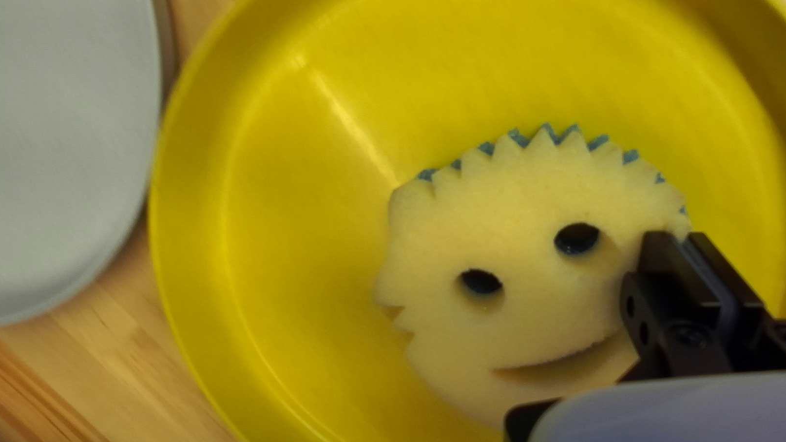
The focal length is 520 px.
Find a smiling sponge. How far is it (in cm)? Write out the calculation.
Location: (522, 223)
Edge pixels: (403, 329), (683, 200)
Apparent span = √((683 − 403)² + (329 − 200)²) = 308 px
Actual span ≈ 9.5 cm
Depth = focal length × actual span ÷ apparent span = 520 × 9.5 ÷ 308 = 16.0 cm
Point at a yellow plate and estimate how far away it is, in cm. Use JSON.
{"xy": [336, 95], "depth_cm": 19.2}
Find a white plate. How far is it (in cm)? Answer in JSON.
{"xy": [80, 77], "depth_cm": 20.6}
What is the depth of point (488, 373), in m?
0.18
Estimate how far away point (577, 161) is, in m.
0.14
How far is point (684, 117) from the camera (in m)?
0.18
